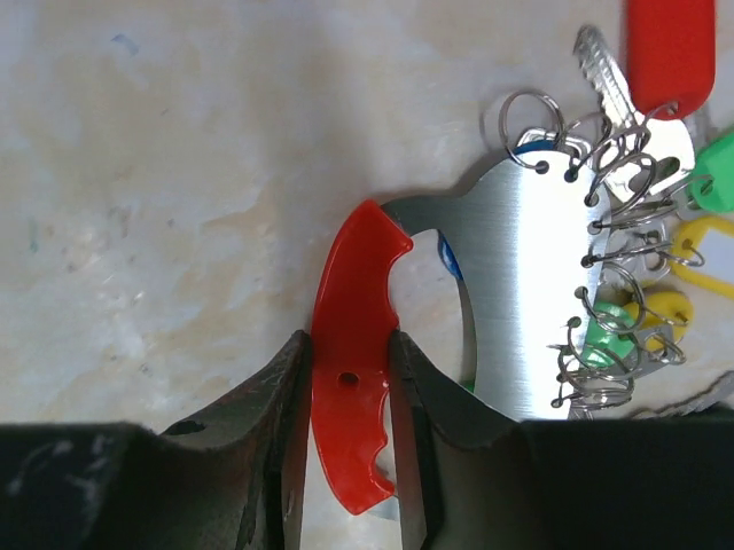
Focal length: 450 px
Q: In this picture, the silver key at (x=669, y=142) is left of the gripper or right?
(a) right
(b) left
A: a
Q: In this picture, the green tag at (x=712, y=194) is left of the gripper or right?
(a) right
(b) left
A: a
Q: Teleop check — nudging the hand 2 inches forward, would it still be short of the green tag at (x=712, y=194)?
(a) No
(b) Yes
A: a
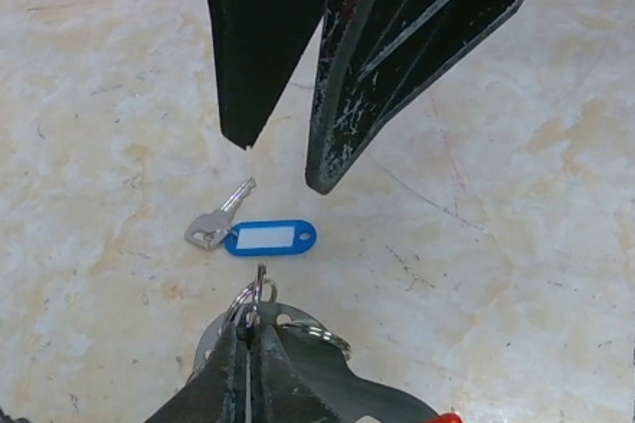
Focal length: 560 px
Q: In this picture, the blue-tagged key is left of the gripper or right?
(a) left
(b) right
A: b
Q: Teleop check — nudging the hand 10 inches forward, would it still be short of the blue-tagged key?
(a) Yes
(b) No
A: b
